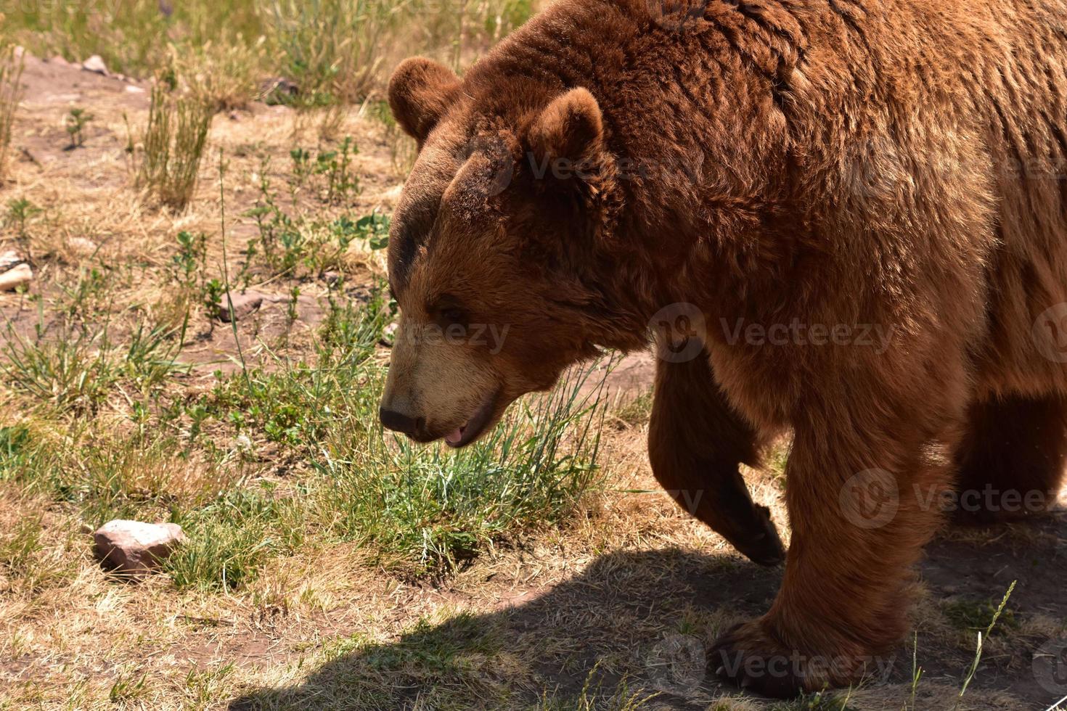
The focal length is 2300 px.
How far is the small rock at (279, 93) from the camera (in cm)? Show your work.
Edges: (260, 92), (299, 92)
Real size ≈ 27.9 cm
Size in pixels = 299 - 260 = 39 px
Distance from the camera = focal length · real size / size in pixels = 2300 · 27.9 / 39 = 1645.4 cm
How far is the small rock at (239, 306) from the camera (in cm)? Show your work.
Edges: (217, 308), (266, 298)
Real size ≈ 24.9 cm
Size in pixels = √((266 - 217)² + (308 - 298)²) = 50 px
Distance from the camera = focal length · real size / size in pixels = 2300 · 24.9 / 50 = 1145.4 cm
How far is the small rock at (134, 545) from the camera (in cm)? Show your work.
Edges: (94, 532), (185, 538)
Real size ≈ 32.5 cm
Size in pixels = √((185 - 94)² + (538 - 532)²) = 91 px
Distance from the camera = focal length · real size / size in pixels = 2300 · 32.5 / 91 = 821.4 cm
